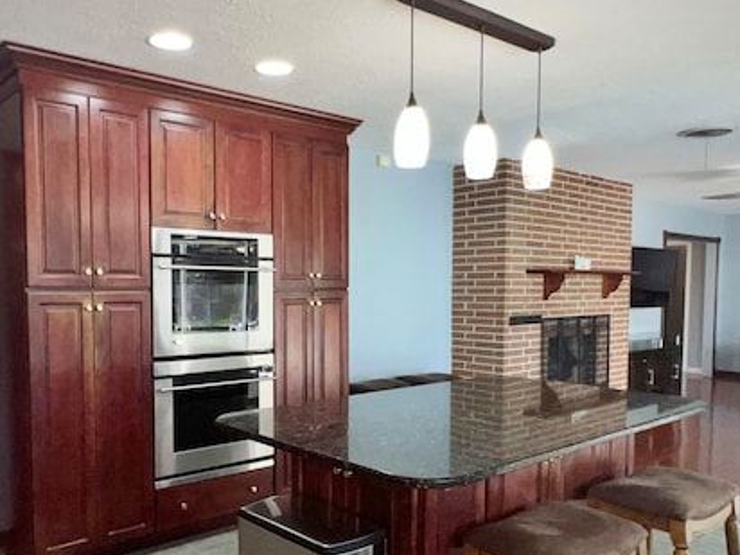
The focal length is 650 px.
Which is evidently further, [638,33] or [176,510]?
[176,510]

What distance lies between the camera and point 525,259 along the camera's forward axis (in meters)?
5.04

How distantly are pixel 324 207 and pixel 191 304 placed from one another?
99 cm

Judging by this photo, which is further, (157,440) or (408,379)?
(408,379)

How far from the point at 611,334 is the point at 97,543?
467 centimetres

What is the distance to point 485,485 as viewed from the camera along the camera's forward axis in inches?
81.6

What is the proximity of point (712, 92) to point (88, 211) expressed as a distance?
2987 millimetres

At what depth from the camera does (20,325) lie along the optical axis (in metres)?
2.64

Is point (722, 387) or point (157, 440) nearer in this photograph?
point (157, 440)

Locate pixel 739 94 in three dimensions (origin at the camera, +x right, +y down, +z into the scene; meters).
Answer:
(1.79, -0.89, 3.37)

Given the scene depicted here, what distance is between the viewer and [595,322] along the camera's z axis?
19.1 ft

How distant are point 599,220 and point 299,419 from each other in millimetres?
4374

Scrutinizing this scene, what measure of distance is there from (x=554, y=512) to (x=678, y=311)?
21.0 ft

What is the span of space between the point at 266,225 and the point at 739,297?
7.76 m

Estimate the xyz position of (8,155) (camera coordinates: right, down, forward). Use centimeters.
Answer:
(-156, -53, 271)

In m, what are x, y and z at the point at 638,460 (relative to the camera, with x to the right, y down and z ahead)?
(1.90, 1.31, 4.80)

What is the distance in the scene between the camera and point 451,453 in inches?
69.8

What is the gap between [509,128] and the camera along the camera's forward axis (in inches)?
157

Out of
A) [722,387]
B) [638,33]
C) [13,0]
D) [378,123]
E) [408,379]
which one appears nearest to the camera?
[13,0]

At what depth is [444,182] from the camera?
519cm

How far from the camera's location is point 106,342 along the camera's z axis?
283 centimetres

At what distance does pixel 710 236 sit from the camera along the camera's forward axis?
8632 millimetres

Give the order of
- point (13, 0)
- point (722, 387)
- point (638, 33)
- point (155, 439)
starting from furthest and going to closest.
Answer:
1. point (722, 387)
2. point (155, 439)
3. point (638, 33)
4. point (13, 0)
